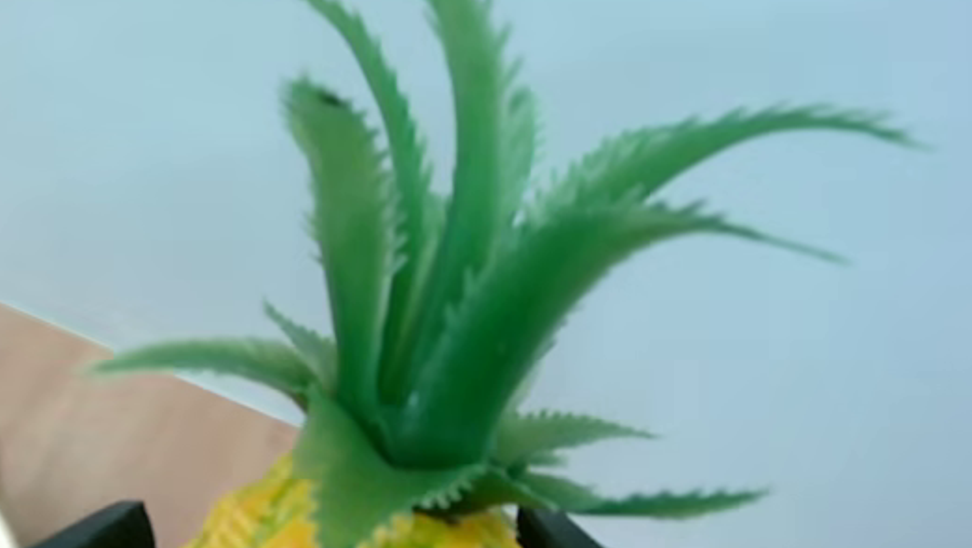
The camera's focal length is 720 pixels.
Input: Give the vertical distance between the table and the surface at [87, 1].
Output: approximately 259 millimetres
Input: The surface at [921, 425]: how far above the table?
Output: approximately 206 millimetres
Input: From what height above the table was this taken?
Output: approximately 415 millimetres
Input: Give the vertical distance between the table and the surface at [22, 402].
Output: approximately 0 millimetres
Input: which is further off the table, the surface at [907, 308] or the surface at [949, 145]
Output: the surface at [949, 145]
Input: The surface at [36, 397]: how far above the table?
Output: approximately 0 millimetres
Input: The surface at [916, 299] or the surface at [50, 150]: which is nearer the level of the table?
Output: the surface at [50, 150]
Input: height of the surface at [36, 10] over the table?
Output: approximately 247 millimetres
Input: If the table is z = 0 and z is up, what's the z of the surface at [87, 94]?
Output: approximately 215 millimetres
